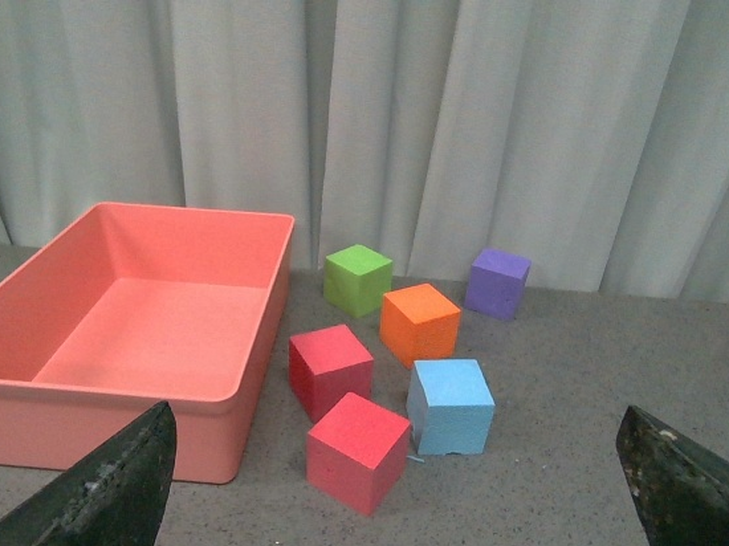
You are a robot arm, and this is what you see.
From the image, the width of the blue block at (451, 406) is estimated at 7.9cm.
